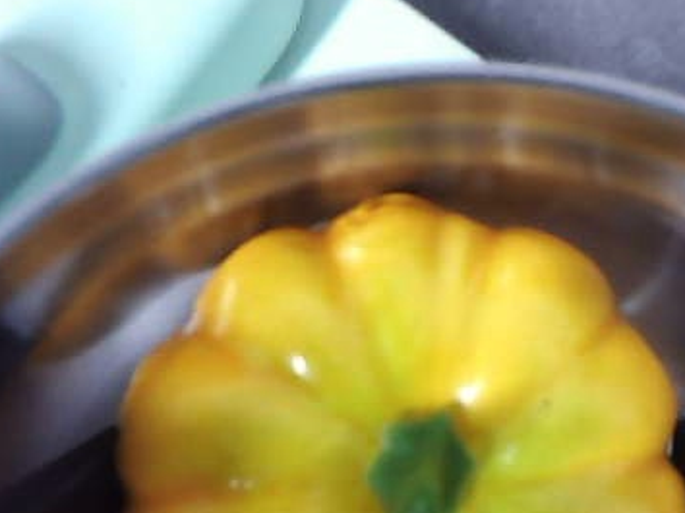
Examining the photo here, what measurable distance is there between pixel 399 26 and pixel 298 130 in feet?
0.28

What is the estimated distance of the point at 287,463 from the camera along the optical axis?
101mm

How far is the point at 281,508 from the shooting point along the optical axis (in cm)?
10.0

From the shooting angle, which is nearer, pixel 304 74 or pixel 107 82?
pixel 107 82

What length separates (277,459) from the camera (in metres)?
0.10

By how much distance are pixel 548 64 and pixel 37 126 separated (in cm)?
14.5

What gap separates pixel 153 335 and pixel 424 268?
0.04m

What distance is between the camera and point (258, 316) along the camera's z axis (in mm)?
108

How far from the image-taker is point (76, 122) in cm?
15.5

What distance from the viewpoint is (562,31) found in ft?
0.79

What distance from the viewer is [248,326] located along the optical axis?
108 millimetres

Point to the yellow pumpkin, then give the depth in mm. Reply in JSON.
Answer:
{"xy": [403, 345], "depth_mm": 106}

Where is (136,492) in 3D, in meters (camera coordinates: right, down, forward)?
(-0.024, 0.028, 0.106)

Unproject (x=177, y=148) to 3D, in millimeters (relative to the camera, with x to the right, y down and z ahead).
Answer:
(-19, -13, 103)

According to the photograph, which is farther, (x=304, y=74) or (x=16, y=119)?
(x=304, y=74)

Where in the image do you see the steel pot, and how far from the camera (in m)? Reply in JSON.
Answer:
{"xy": [538, 153], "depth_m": 0.112}

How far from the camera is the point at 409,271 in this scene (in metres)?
0.11

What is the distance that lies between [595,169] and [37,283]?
70mm

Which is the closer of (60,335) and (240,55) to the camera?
(60,335)
